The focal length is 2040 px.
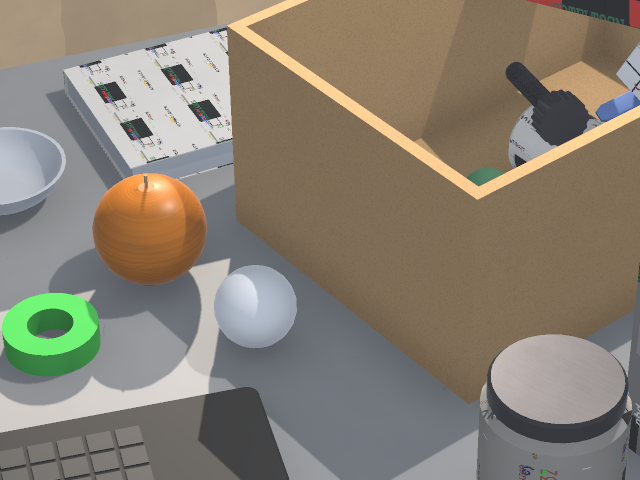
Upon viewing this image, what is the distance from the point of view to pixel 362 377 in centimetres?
137.7

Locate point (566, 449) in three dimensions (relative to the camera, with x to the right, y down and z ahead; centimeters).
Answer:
(14.0, 11.9, 115.9)

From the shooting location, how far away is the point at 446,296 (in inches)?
52.08

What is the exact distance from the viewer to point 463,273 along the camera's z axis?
4.250ft

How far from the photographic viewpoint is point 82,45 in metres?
1.905

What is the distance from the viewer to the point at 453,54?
1567 mm

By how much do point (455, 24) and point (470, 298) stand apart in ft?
1.054

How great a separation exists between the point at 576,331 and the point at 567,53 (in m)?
0.340

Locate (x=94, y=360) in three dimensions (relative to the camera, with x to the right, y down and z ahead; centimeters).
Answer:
(-15.4, 8.2, 139.5)

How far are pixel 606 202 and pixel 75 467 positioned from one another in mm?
386

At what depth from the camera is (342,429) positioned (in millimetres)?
1337

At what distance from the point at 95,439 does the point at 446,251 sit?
0.256m

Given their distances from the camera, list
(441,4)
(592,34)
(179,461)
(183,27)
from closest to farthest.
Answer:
(179,461), (441,4), (592,34), (183,27)

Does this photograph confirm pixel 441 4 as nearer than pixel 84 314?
No

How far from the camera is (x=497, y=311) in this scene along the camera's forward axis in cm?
132.2

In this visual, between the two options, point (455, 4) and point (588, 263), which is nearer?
point (588, 263)

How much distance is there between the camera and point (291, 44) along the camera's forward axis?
1.448 m

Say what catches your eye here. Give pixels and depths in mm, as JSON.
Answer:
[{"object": "bolt", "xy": [549, 109], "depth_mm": 1453}]
